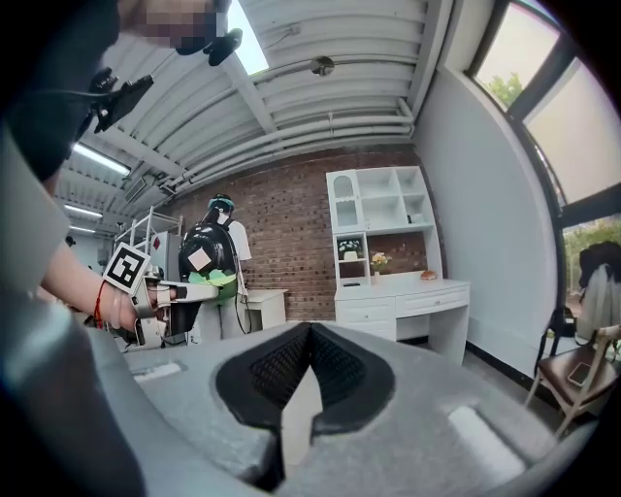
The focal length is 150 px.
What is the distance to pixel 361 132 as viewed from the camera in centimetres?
143.5

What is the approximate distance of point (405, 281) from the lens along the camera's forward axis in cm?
125.7

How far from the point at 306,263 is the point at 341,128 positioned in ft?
5.632

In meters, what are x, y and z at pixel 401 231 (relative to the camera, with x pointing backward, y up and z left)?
(-1.363, 0.178, -0.917)

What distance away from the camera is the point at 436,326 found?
1.126m

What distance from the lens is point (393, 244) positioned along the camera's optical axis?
4.876 ft

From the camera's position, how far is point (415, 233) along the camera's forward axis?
1.450 metres

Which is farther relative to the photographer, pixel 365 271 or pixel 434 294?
pixel 365 271

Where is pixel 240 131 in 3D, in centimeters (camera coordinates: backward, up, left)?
(-163.4, 167.5, 102.3)

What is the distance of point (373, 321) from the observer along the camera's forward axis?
2.777 ft

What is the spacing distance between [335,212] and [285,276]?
35.98 inches

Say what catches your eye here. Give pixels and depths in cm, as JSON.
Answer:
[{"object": "desk", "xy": [403, 302], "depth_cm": 81.7}]

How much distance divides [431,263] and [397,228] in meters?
0.537

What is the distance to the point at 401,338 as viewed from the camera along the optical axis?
50.94 inches

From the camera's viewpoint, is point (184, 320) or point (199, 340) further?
point (199, 340)

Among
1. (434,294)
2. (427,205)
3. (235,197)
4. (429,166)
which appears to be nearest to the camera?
(434,294)

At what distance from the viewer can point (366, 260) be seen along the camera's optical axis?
1.246m

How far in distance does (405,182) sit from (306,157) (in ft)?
4.301
